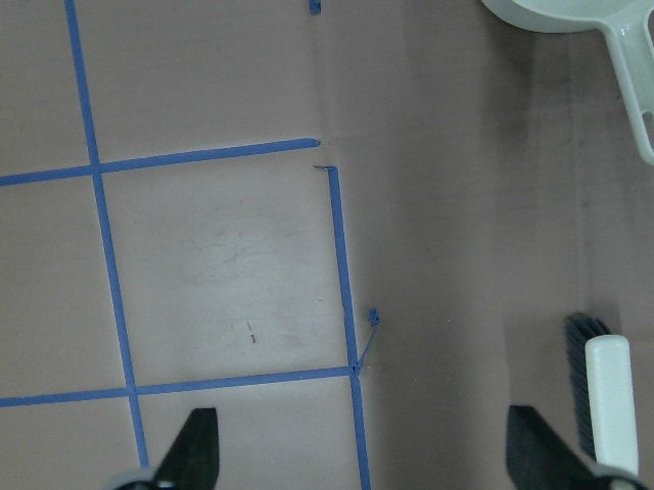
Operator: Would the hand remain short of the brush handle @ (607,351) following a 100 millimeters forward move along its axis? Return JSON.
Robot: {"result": true}
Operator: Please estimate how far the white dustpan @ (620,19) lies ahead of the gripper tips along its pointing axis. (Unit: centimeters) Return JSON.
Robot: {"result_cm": 27.9}
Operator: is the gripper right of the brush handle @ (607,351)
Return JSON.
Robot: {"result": false}
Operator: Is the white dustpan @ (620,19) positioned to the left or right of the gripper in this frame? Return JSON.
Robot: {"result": "right"}
